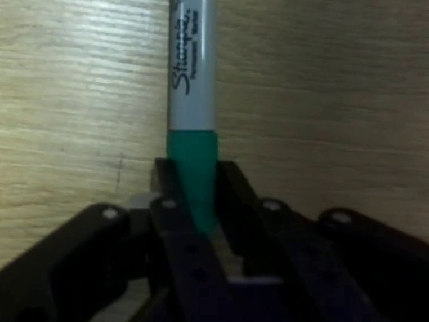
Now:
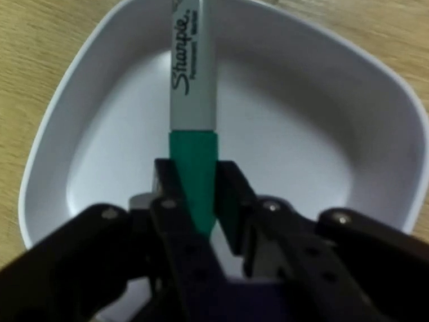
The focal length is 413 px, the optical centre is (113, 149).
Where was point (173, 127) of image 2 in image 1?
moved
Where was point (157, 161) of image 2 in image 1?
on the gripper
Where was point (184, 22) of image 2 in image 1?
moved
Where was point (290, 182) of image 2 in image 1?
out of view
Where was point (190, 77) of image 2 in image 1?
moved
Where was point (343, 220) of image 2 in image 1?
on the gripper
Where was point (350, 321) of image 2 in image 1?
on the gripper
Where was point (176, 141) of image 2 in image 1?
moved
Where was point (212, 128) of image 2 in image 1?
moved
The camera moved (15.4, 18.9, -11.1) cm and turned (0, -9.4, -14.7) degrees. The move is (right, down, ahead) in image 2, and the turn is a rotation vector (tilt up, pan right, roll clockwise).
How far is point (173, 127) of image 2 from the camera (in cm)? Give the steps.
Match in image 1: it moved, so can't triangulate
Estimated depth ≈ 16.9 cm
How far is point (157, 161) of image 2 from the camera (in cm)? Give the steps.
Match in image 1: it moves with the camera, so can't triangulate
Estimated depth ≈ 16.4 cm
